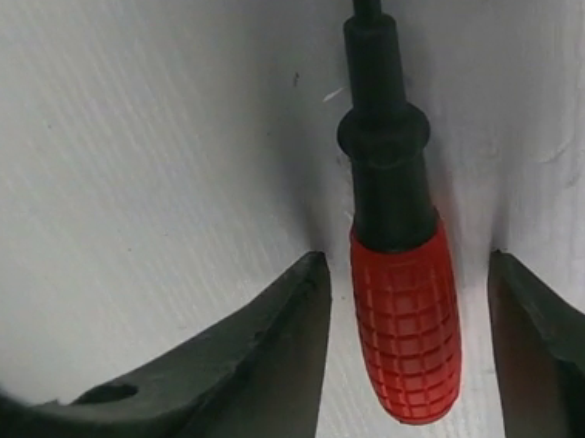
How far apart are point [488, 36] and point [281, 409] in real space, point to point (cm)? 6.9 cm
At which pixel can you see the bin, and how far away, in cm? not visible
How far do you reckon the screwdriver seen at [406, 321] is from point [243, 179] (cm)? 4.5 cm
